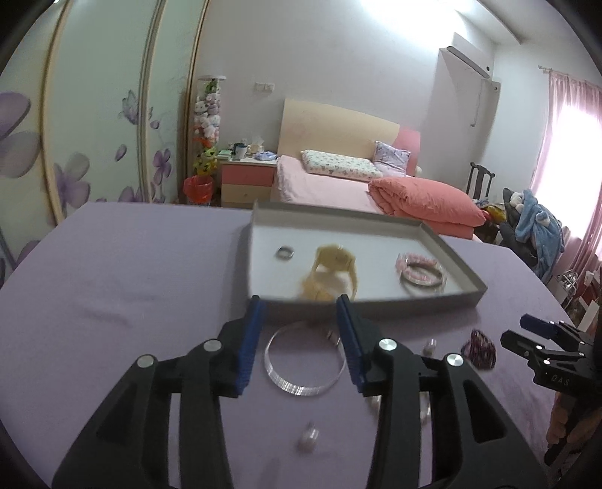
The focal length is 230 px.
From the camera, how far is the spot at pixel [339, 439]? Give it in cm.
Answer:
That's 12.1cm.
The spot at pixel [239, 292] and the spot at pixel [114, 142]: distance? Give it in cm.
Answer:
Approximately 116.8cm.
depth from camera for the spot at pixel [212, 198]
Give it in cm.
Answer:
The depth is 195.8cm.
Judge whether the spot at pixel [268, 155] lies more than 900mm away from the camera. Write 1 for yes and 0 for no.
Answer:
1
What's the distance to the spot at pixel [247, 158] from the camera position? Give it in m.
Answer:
Close to 1.839m.
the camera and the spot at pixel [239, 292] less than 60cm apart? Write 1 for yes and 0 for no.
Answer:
1
